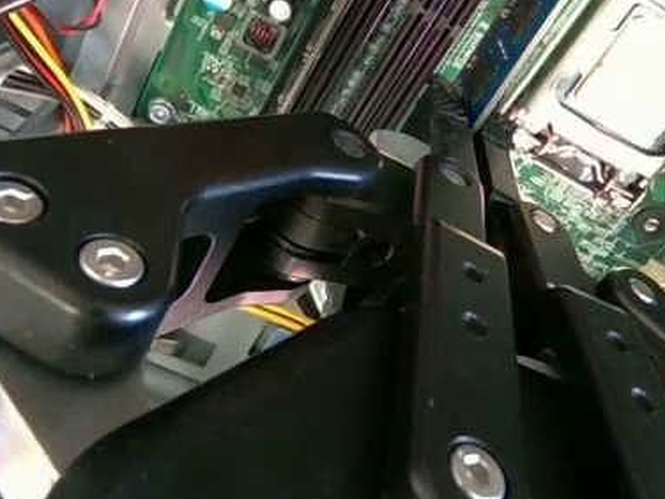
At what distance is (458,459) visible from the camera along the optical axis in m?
0.065

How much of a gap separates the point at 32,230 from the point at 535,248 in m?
0.078

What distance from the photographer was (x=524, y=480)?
6.6cm

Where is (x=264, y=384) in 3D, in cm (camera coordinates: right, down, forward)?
(-0.7, 1.3, 7.3)

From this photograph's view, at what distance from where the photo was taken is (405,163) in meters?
0.127

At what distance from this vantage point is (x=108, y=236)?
0.249ft

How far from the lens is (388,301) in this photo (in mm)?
97

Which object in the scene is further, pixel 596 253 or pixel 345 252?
pixel 596 253

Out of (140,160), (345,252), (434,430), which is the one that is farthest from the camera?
(345,252)

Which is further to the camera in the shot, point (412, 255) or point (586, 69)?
point (586, 69)

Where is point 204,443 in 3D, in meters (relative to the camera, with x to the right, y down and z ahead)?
(-0.011, 0.017, 0.065)

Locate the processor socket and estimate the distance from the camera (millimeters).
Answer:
(644, 71), 178 millimeters

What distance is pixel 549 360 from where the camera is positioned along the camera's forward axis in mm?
96

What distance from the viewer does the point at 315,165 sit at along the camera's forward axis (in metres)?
0.104

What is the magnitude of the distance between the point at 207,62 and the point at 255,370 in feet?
0.460

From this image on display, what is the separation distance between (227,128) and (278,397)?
4.5 cm

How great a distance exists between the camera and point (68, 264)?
0.233ft

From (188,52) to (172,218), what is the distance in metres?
0.127
